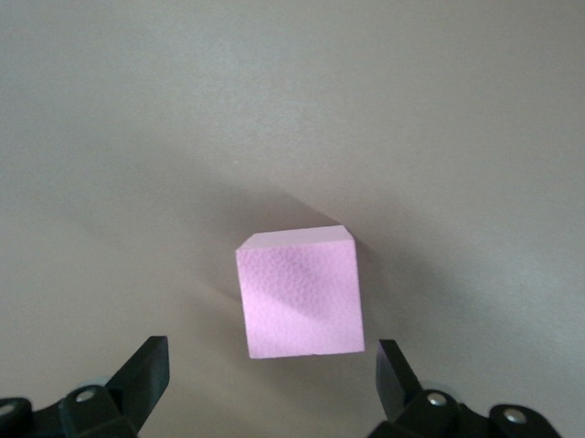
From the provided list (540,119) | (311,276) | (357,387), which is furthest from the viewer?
(357,387)

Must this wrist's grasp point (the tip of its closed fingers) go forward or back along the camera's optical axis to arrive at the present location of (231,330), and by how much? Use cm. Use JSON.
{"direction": "forward", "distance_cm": 8.8}

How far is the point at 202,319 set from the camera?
0.252 m

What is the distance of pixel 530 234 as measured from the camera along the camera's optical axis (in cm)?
23.3

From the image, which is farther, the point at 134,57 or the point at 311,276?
the point at 134,57

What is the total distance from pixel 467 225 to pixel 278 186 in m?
0.128

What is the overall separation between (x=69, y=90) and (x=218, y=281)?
0.163 m

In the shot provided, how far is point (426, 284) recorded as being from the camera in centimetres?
24.1

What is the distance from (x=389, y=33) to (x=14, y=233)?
11.45 inches

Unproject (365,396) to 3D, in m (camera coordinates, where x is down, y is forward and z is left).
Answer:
(0.125, 0.253, -0.050)

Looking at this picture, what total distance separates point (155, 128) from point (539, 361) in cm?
30.8

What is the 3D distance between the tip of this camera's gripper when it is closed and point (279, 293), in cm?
3.2

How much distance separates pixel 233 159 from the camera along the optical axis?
23.6cm

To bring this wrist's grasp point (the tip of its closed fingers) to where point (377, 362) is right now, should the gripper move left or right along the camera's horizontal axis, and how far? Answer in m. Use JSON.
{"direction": "right", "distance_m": 0.045}

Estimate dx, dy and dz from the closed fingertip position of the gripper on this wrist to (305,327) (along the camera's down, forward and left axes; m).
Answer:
(-0.008, 0.020, -0.016)

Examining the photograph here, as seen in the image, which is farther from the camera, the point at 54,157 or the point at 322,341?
the point at 54,157

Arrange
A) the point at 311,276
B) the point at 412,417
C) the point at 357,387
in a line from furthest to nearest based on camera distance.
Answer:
the point at 357,387 > the point at 311,276 > the point at 412,417

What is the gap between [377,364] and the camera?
14.9cm

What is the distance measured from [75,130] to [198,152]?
0.284 feet

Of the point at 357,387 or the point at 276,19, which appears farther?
the point at 357,387

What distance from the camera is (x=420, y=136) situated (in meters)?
0.228

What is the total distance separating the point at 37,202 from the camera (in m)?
0.247

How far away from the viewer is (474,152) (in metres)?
0.228

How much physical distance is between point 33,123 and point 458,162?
0.286m

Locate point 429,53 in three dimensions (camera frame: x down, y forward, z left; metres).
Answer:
(-0.107, 0.221, -0.084)

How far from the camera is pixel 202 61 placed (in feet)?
0.752

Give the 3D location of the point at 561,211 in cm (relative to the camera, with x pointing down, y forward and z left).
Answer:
(-0.8, 23.0, -17.4)
